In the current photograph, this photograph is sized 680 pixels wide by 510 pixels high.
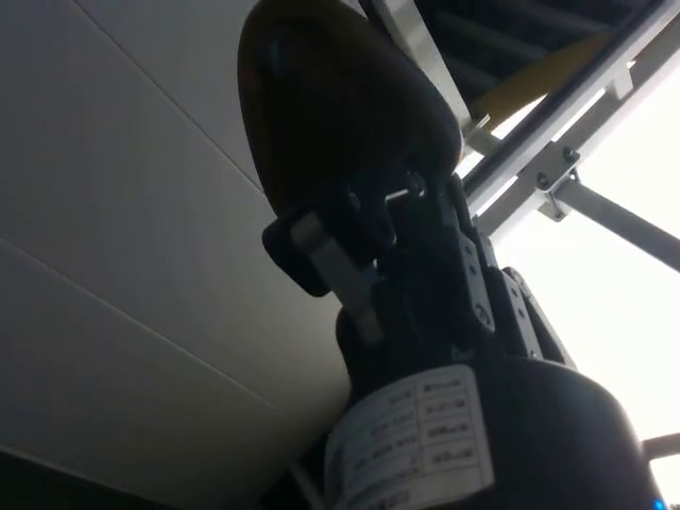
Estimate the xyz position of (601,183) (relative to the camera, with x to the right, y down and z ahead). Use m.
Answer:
(0.765, -0.245, 1.918)

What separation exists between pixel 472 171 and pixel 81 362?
110.9 centimetres

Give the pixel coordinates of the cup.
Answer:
(324, 112)

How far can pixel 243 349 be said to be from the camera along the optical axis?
1658 mm

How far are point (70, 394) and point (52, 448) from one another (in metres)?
0.160

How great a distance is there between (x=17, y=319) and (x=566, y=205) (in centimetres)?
149.1

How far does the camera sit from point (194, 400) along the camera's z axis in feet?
5.456

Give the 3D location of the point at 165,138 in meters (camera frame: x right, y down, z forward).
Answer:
(-0.342, -0.247, 1.253)

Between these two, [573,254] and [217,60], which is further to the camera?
[573,254]

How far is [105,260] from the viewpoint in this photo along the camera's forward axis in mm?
1315

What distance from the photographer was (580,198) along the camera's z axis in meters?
1.891

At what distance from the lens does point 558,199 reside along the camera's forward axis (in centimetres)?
193.2

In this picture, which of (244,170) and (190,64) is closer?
(190,64)

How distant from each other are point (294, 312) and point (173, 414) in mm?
400

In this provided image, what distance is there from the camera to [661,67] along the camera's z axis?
1.844 metres

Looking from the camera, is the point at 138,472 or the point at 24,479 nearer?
the point at 24,479

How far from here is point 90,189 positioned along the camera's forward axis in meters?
1.224

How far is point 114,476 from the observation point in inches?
65.35
